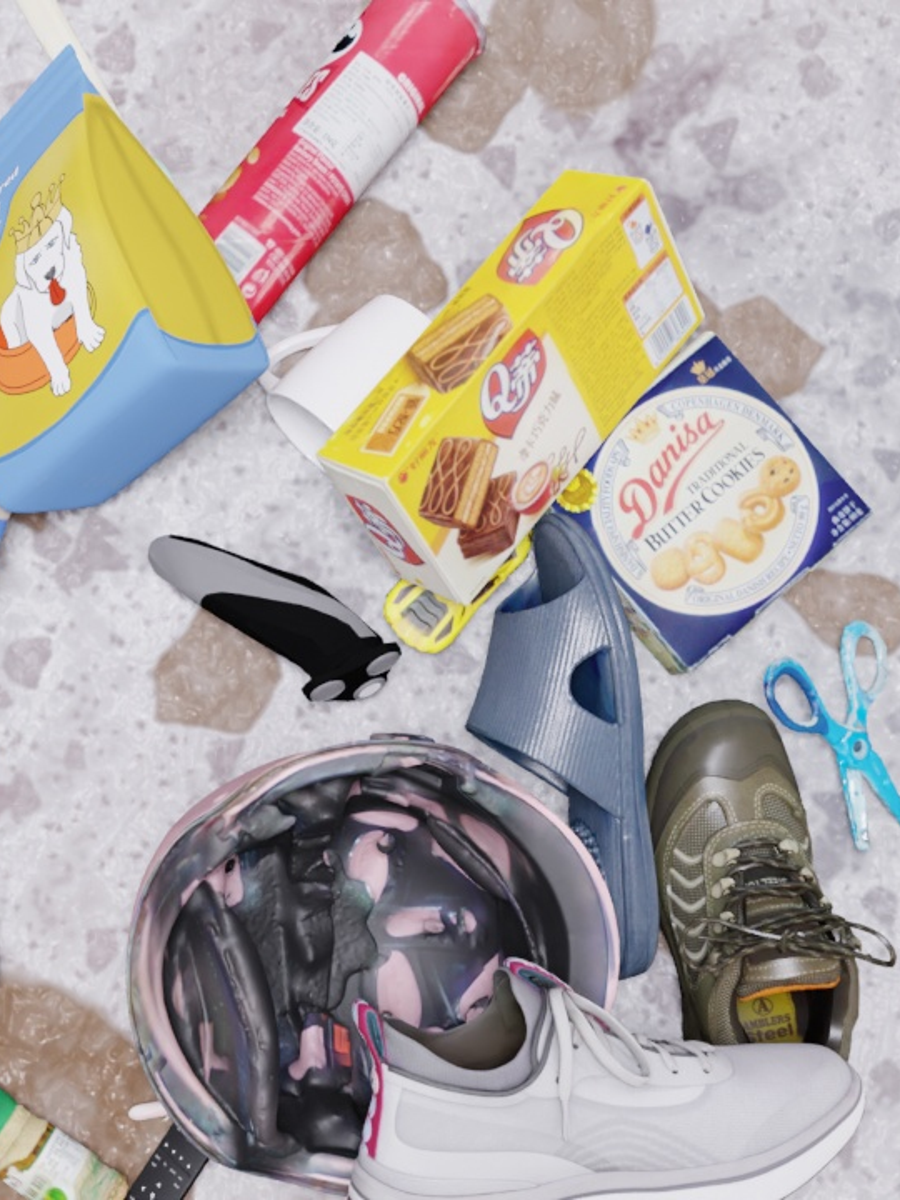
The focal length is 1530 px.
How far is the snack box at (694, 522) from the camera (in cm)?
89.6
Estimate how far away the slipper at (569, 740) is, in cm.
85.1
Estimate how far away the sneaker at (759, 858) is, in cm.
82.6
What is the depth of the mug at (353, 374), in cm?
89.0
